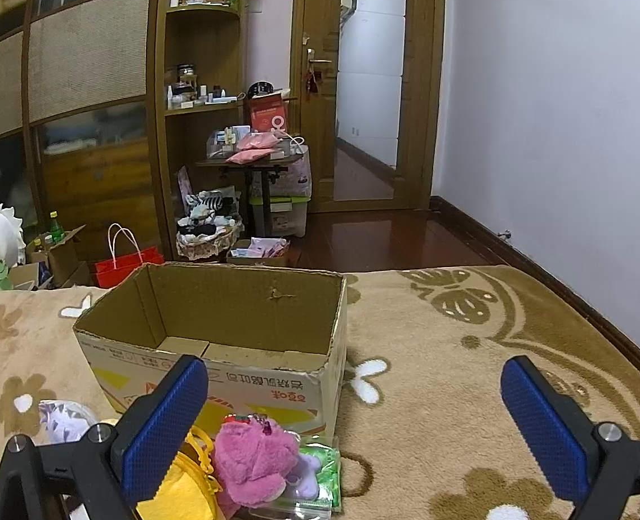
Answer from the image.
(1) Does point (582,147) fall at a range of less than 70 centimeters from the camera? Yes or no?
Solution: no
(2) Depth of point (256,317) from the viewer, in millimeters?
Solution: 383 millimeters
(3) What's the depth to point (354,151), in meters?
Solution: 2.068 meters
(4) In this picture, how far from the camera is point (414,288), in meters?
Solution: 0.511 meters
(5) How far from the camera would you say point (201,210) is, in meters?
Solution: 1.388 meters
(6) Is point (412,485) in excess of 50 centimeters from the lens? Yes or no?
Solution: no
